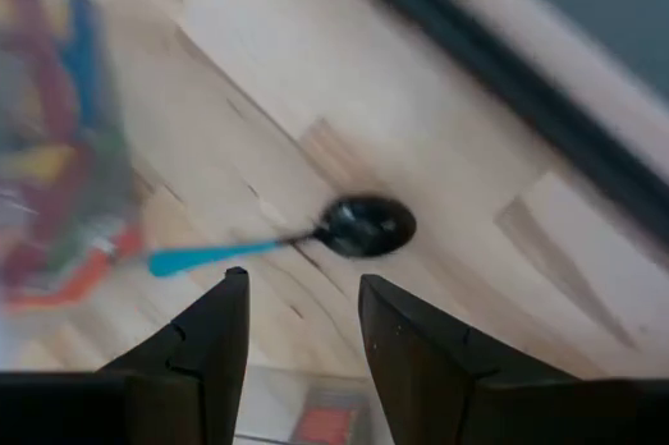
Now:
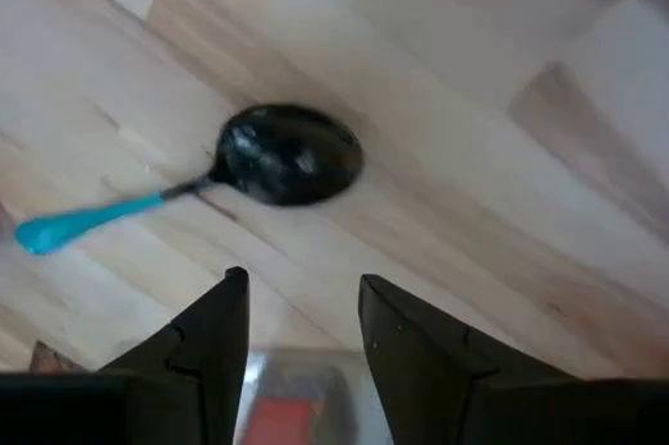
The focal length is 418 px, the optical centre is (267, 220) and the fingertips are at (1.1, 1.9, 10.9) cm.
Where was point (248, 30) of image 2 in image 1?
[353, 153]
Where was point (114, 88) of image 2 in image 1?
[263, 174]
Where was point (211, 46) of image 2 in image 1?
[331, 160]
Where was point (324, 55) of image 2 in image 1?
[395, 173]
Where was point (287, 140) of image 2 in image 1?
[375, 212]
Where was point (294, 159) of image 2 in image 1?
[380, 223]
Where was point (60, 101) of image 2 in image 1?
[223, 176]
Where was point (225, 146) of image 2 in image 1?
[332, 214]
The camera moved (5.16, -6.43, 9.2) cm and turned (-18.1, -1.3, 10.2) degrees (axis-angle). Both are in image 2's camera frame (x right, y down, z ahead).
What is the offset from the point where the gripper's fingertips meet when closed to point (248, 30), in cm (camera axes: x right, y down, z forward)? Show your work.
Same point in image 1: (353, 153)
Lens distortion: small
With the camera's turn undone = (353, 153) rotated by (18.1, 1.3, -10.2) degrees = (346, -13)
Disparity in x = 346 - 248 = 98 px
Pixels from centre = 346 - 267 = 79 px
Depth = (focal length · move right - pixels from centre · move ahead) / disparity = (418 · 5.16 - 79 · 9.2) / 98 = (2156.88 - 726.8) / 98 = 1430.08 / 98 = 14.6 cm
Right of the camera = (x - centre x) · depth / focal length = (248 - 267) · 14.6 / 418 = -0.7 cm
Down from the camera = (y - centre y) · depth / focal length = (30 - 220) · 14.6 / 418 = -6.6 cm
From the fingertips = (right, down, depth) - fingertips = (-0.7, -6.6, 14.6) - (1.1, 1.9, 10.9) = (-1.8, -8.5, 3.7) cm
Would the fingertips close on that exact spot? no
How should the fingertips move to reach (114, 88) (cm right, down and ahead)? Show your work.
Same point in image 1: (263, 174)
Lens distortion: small
With the camera's turn undone = (263, 174) rotated by (18.1, 1.3, -10.2) degrees = (251, 32)
Disparity in x = 251 - 114 = 137 px
Pixels from centre = 251 - 267 = -16 px
Depth = (focal length · move right - pixels from centre · move ahead) / disparity = (418 · 5.16 - (-16) · 9.2) / 137 = (2156.88 - (-147.2)) / 137 = 2304.08 / 137 = 16.8 cm
Right of the camera = (x - centre x) · depth / focal length = (114 - 267) · 16.8 / 418 = -6.1 cm
Down from the camera = (y - centre y) · depth / focal length = (88 - 220) · 16.8 / 418 = -5.3 cm
From the fingertips = (right, down, depth) - fingertips = (-6.1, -5.3, 16.8) - (1.1, 1.9, 10.9) = (-7.2, -7.2, 5.9) cm
Would the fingertips close on that exact spot? no
